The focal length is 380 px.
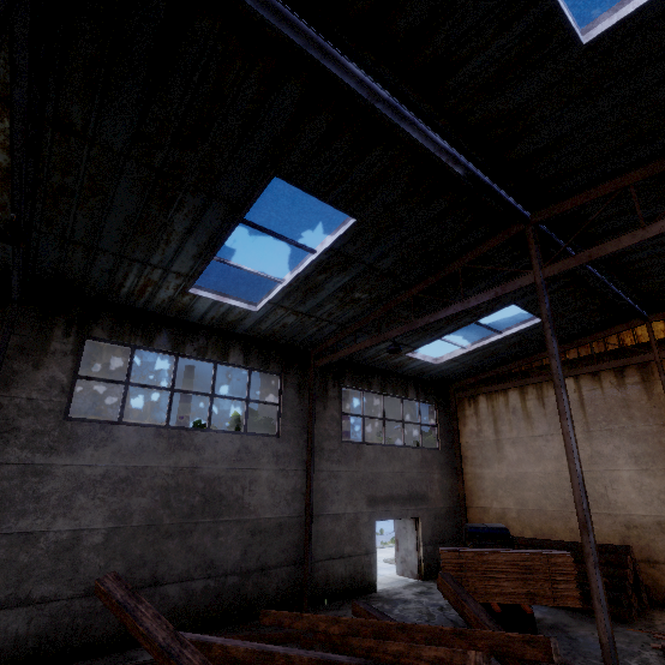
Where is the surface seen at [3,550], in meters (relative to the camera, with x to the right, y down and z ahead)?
(-6.47, 4.31, 7.58)

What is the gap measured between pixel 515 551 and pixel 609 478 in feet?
22.6

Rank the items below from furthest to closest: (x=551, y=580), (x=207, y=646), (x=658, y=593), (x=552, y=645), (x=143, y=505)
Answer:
1. (x=658, y=593)
2. (x=143, y=505)
3. (x=551, y=580)
4. (x=207, y=646)
5. (x=552, y=645)

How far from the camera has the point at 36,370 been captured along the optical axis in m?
8.81

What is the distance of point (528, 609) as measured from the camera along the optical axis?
715 cm

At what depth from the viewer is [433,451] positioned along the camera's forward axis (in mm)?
16074

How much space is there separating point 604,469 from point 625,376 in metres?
3.26

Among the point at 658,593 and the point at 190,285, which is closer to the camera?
the point at 190,285

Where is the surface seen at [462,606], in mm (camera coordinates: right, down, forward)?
(1919, 4030, 5355)

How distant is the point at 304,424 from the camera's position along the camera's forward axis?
12595 mm

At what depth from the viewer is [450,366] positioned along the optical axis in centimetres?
1585

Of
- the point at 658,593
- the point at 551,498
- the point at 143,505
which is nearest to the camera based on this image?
the point at 143,505

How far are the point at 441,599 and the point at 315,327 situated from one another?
9411 mm

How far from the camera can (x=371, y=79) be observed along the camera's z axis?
5489 millimetres

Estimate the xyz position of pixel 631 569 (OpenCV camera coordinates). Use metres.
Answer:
(8.35, 6.60, 10.04)

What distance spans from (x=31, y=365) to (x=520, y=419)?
626 inches

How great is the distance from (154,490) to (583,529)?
9163 millimetres

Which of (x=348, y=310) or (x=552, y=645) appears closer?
(x=552, y=645)

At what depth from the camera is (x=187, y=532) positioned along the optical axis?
9.58 m

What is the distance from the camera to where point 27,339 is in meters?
8.89

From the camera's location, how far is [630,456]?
470 inches

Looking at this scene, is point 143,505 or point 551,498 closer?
point 143,505

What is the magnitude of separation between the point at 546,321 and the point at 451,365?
888 centimetres
